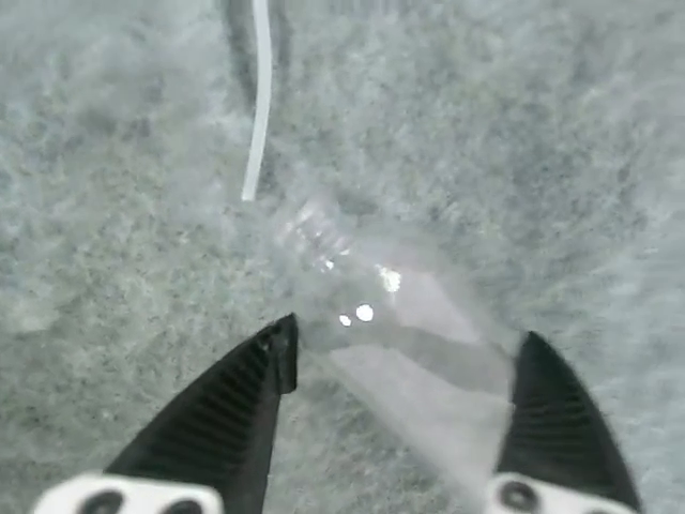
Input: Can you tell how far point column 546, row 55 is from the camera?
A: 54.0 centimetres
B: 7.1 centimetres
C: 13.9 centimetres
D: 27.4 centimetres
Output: C
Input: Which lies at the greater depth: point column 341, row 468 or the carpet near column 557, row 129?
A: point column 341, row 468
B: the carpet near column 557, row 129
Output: A
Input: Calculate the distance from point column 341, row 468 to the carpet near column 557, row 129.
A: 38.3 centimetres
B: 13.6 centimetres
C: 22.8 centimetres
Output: B
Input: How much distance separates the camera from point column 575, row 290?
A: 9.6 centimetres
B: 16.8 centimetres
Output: B
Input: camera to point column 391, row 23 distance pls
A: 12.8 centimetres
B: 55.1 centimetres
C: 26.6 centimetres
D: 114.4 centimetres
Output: A
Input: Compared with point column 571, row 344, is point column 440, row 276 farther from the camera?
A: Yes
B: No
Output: B
